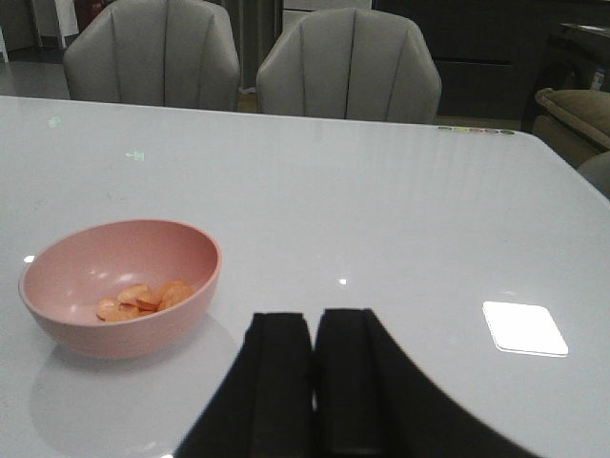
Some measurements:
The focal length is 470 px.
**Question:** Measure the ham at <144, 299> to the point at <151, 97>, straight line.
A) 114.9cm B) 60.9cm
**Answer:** A)

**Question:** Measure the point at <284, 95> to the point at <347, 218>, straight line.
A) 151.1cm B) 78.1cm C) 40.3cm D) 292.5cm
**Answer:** B)

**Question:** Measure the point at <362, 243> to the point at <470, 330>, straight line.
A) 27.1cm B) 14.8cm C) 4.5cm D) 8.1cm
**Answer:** B)

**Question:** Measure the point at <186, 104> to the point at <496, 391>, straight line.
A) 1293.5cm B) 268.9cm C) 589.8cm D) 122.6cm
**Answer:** D)

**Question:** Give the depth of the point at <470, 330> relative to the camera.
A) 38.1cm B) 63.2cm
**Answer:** A)

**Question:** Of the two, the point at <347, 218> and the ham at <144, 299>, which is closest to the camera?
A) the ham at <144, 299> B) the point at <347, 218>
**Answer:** A)

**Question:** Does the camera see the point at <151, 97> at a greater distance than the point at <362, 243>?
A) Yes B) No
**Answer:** A)

